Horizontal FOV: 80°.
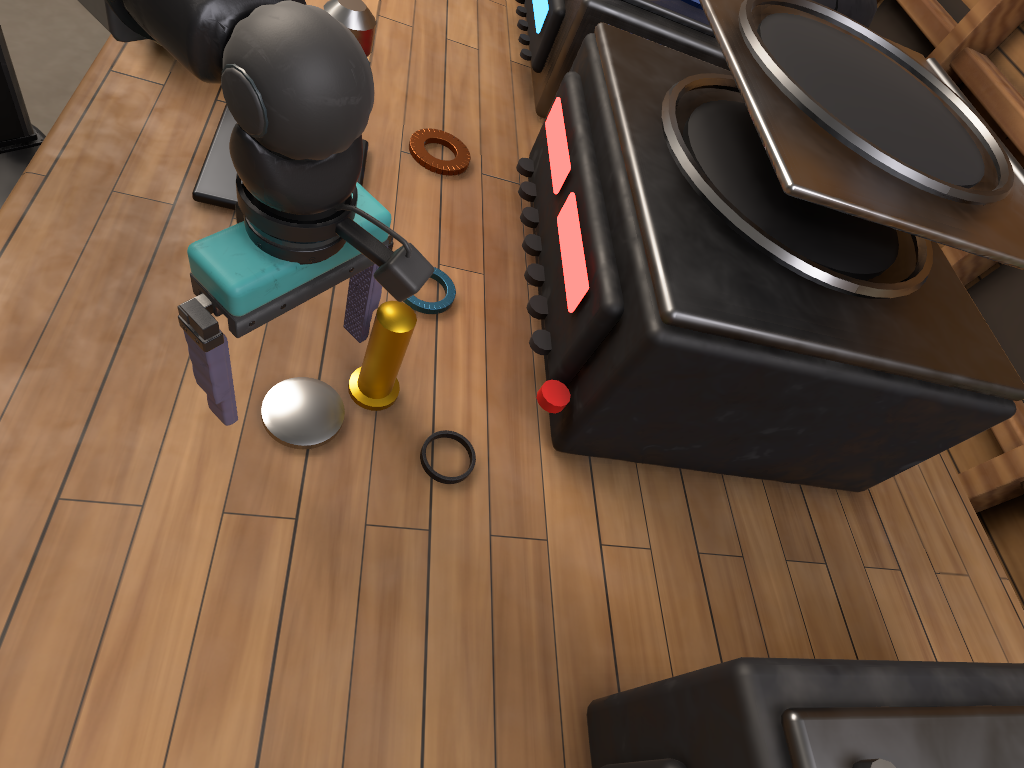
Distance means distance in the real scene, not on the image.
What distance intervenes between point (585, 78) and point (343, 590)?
64.1cm

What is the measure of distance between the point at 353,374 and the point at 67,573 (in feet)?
0.932

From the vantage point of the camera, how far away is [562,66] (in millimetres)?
956

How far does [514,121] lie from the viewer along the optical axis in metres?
1.000

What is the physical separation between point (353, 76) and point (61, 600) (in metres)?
0.426

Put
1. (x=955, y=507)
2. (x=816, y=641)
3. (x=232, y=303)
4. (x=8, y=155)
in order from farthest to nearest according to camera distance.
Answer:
(x=8, y=155) > (x=955, y=507) > (x=816, y=641) > (x=232, y=303)

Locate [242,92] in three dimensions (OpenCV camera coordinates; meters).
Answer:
(-0.127, -0.137, 0.285)

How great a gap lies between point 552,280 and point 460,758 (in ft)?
1.538

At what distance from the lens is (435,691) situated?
498mm

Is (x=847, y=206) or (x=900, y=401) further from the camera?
(x=900, y=401)

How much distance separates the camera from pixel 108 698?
1.390 feet

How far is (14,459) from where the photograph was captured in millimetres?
483

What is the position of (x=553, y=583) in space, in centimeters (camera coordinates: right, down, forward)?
(4.0, 19.3, 58.6)

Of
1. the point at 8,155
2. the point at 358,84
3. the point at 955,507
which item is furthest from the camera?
the point at 8,155

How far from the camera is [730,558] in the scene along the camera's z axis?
2.215 ft

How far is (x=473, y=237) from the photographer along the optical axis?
81.3cm

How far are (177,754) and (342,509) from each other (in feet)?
0.687

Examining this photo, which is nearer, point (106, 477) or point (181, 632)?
point (181, 632)

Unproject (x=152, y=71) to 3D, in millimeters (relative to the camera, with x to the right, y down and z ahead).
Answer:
(-457, -397, 770)

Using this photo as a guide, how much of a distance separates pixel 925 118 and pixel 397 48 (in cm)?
77.3

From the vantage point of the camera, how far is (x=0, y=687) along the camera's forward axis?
16.03 inches

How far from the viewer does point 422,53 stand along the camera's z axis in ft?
3.328

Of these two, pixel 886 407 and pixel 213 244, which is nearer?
pixel 213 244
